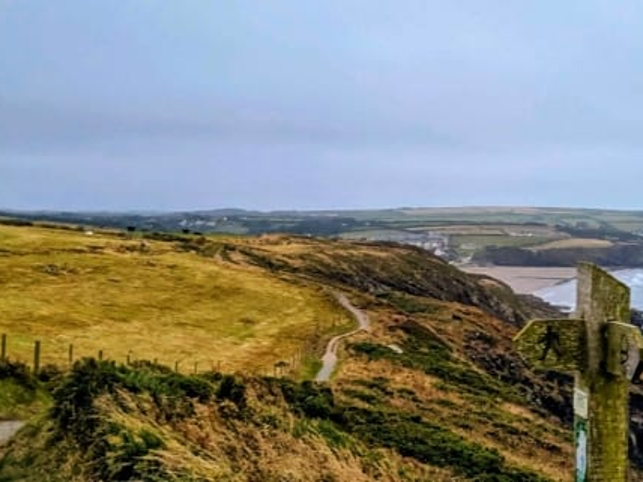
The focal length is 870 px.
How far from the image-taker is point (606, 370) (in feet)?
17.0

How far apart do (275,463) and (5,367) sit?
37.4 feet

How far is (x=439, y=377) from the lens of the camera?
33849 millimetres

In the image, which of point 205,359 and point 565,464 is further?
point 205,359

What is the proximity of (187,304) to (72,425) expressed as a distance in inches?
1304

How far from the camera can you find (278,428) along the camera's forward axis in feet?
53.1

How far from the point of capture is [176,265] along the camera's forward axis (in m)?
56.4

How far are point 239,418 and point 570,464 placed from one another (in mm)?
14201

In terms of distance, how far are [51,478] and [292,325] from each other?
3145 centimetres

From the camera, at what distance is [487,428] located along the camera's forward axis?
89.1 feet

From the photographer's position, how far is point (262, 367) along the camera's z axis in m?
31.5

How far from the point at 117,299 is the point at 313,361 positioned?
47.9 feet

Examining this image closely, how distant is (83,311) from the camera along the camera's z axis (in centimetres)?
4069

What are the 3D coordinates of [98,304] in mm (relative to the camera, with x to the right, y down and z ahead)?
(-10503, 3004, 43069)

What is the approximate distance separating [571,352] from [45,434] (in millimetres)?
10754

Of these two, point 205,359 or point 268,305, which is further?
point 268,305

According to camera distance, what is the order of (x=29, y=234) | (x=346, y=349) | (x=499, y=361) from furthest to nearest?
1. (x=29, y=234)
2. (x=499, y=361)
3. (x=346, y=349)

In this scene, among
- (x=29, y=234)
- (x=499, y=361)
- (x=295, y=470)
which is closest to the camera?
(x=295, y=470)

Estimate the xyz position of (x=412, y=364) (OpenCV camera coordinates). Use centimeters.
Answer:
(365, 494, 3481)

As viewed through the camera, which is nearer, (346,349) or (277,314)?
(346,349)

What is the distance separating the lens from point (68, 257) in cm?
5410

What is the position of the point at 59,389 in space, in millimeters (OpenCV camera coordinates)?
(-4130, 2367, 14478)

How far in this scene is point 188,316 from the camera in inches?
1688
